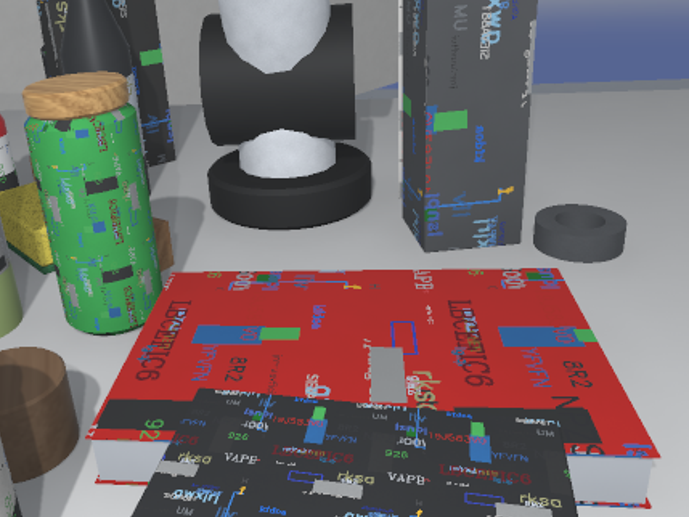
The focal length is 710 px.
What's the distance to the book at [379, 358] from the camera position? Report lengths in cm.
35.8 cm
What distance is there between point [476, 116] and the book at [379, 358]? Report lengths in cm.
20.3 cm
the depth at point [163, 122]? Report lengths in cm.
71.7 cm
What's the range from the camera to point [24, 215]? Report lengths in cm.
51.7 cm
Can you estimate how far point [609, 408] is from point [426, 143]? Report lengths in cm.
22.2 cm
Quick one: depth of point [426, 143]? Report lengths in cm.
48.6 cm
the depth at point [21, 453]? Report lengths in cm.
30.9 cm
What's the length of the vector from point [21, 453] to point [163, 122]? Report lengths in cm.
47.0 cm
